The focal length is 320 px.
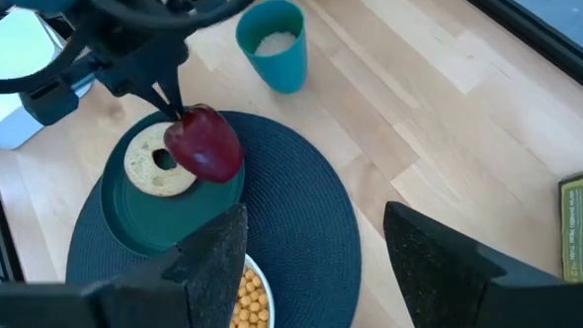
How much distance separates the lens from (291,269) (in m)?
0.370

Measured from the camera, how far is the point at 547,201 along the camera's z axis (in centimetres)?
34.5

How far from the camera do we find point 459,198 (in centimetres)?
36.3

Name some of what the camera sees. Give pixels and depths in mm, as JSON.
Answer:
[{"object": "bagel", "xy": [159, 160], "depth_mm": 427}, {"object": "teal plate", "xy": [146, 215], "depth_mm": 414}, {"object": "red fruit", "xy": [204, 144], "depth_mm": 322}]

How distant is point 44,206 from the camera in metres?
0.462

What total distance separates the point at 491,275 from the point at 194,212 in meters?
0.381

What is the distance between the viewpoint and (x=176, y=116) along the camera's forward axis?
1.061ft

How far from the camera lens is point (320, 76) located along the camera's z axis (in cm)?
44.2

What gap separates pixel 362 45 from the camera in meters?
0.444

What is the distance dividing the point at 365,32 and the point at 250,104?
18.9 cm

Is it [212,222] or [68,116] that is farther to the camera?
[68,116]

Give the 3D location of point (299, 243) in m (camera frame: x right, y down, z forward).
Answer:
(0.010, 0.093, 0.376)

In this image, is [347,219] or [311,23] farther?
[311,23]

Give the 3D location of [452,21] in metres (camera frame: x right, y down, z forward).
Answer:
(0.213, -0.190, 0.430)

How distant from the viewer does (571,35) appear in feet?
1.246

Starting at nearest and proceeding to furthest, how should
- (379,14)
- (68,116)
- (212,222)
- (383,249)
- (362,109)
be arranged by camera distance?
(212,222) → (383,249) → (362,109) → (379,14) → (68,116)

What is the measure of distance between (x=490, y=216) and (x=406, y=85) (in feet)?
0.603

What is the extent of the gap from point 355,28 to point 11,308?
485 millimetres
